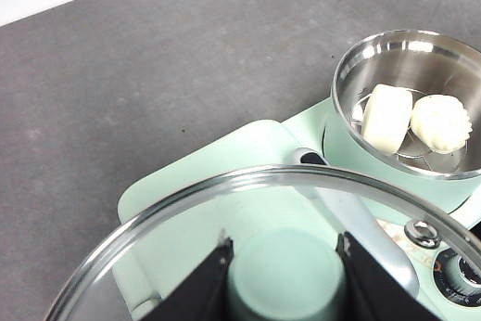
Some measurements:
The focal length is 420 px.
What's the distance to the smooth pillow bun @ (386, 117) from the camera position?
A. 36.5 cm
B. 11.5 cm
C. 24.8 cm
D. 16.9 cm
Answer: A.
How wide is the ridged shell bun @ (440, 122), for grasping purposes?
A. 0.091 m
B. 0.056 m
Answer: B.
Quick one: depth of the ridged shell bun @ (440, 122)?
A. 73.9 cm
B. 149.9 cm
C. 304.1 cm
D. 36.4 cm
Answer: D.
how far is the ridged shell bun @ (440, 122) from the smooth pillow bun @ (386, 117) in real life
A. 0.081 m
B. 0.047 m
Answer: B.
